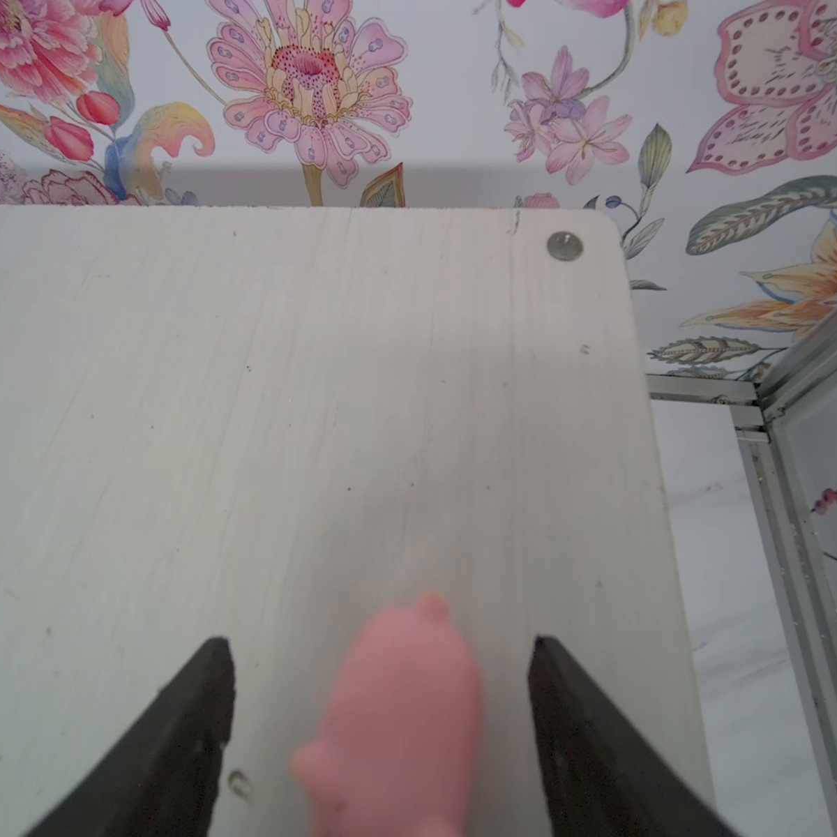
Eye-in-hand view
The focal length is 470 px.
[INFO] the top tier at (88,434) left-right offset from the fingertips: 9.1 cm left.
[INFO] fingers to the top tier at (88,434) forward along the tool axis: 6.9 cm.
